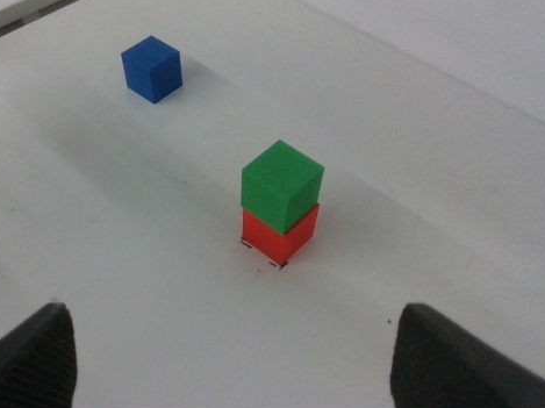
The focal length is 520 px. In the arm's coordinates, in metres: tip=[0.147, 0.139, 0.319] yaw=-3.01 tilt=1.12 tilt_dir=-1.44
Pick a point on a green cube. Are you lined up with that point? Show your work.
Green cube: at (281, 179)
Spot straight below the gripper: below the image
Error right in the image ≈ 0.056 m
Error up in the image ≈ 0.256 m
Image right, in the arm's axes = (cos(yaw), sin(yaw)) = (cos(-3.01), sin(-3.01)) = (-0.991, -0.131)
Image up, in the arm's axes = (-sin(yaw), cos(yaw)) = (0.131, -0.991)
Move = error right · image right + error up · image up = 0.056 · (-0.991, -0.131) + 0.256 · (0.131, -0.991) = (-0.022, -0.261) m
New position = tip + move = (0.147, 0.139) + (-0.022, -0.261) = (0.125, -0.122) m
Length of the move = √((-0.022)² + (-0.261)²) = 0.262 m
Lined up (within 0.02 m)? 0.262 ≥ 0.02, so no
